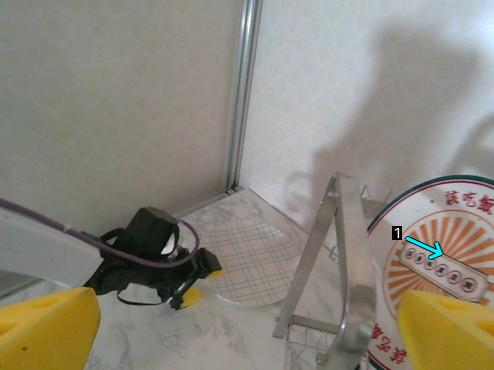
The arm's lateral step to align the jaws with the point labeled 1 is 0.164 m to the right.
